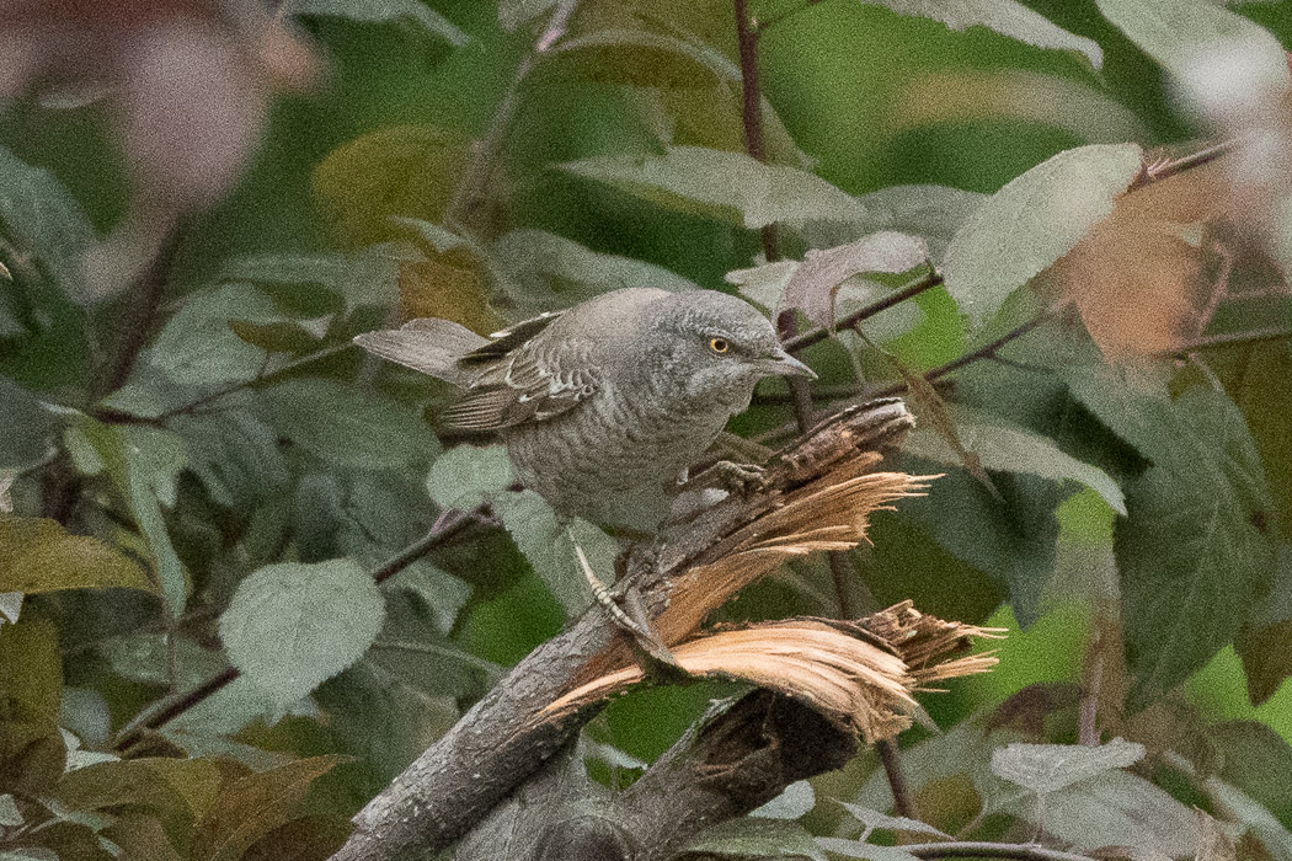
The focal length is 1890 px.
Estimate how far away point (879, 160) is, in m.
0.666
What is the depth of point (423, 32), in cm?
62.8
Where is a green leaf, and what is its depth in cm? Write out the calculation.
Pixel: (1192, 539)
Edges: (1167, 688), (1211, 386)
Apparent size = √((1211 - 1167)² + (688 - 386)²) = 305 px
Actual size ≈ 10.2 cm
Distance from the camera = focal length · actual size / apparent size = 1890 · 10.2 / 305 = 63.2 cm
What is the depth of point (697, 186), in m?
0.610
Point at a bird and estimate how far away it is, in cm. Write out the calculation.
Pixel: (606, 392)
Edges: (354, 338), (811, 376)
Apparent size = √((811 - 354)² + (376 - 338)²) = 459 px
Actual size ≈ 13.6 cm
Distance from the camera = focal length · actual size / apparent size = 1890 · 13.6 / 459 = 56.0 cm
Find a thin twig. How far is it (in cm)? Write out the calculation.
Pixel: (227, 677)
Edges: (112, 747), (480, 512)
Apparent size = √((480 - 112)² + (747 - 512)²) = 437 px
Actual size ≈ 13.8 cm
Distance from the camera = focal length · actual size / apparent size = 1890 · 13.8 / 437 = 59.7 cm
